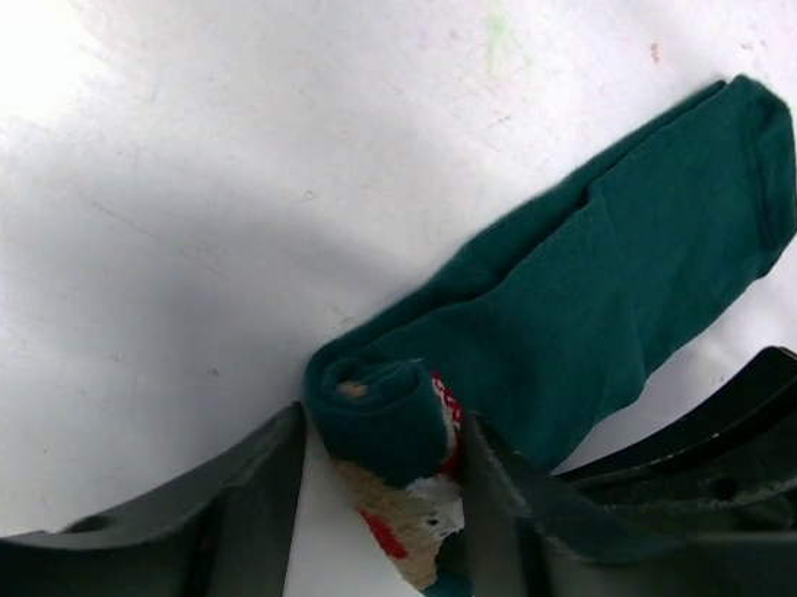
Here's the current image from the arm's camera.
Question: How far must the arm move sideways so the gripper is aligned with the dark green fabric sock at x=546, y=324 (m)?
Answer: 0.050 metres to the right to line up with the dark green fabric sock at x=546, y=324.

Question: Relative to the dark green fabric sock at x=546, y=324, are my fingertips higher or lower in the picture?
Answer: In the picture, the fingertips appear lower than the dark green fabric sock at x=546, y=324.

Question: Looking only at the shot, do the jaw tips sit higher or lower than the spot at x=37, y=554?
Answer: The jaw tips are higher in the shot.

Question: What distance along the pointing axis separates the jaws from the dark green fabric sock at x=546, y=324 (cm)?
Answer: Something like 4.1 centimetres.

